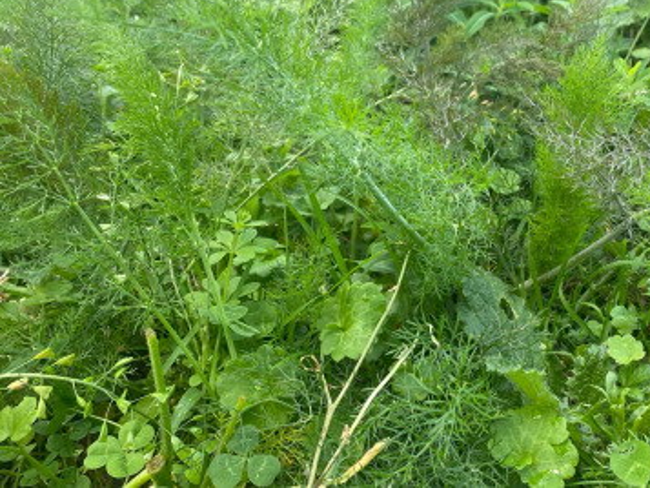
Prompt: Along the viewing direction, how far away is the three-leaf clover near [121, 450]? Roughly is fine.
Response: 61 cm.

Prompt: Camera distance of the point at [71, 246]? Roughly is fine.
Response: 70 cm.

Prompt: Compute the norm of the vector from the point at [598, 173] to the three-leaf clover near [121, 450]. Roughly is fine.
Response: 35 cm.

Prompt: How far from the point at [71, 246] is the point at [226, 0]? Roughly is fine.
Response: 22 cm.

